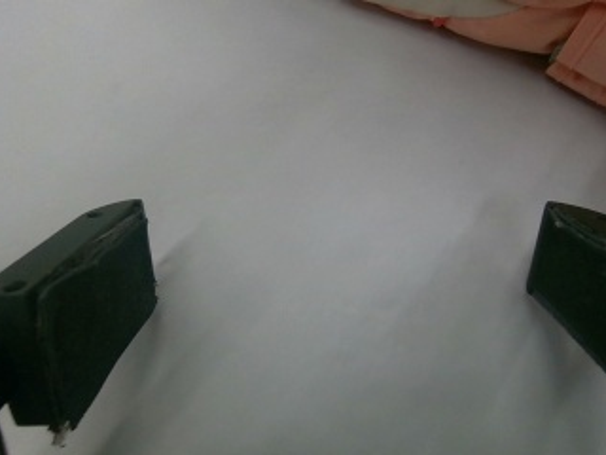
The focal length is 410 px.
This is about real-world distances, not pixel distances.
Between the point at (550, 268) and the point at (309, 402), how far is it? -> Just about 59 mm.
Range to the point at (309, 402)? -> Roughly 92 mm.
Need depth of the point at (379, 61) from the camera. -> Maybe 135 mm.
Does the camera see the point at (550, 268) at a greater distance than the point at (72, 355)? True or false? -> True.
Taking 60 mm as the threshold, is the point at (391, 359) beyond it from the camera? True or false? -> True.
